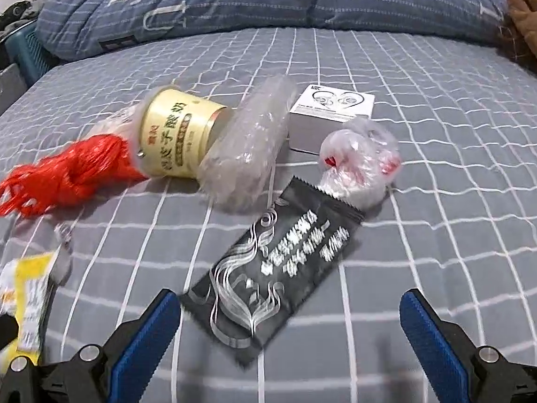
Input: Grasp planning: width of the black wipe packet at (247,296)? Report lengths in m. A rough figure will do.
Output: 0.06
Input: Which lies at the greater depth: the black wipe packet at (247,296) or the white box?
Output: white box
